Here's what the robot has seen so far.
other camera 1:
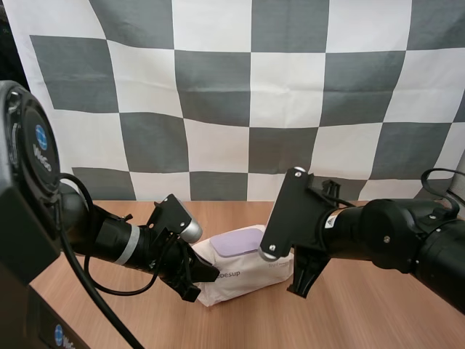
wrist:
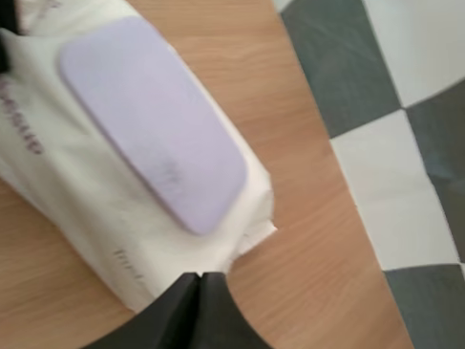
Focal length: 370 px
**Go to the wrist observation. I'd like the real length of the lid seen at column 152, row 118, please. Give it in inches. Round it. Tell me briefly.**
A ruler laid along the lid seen at column 152, row 118 would read about 5 inches.

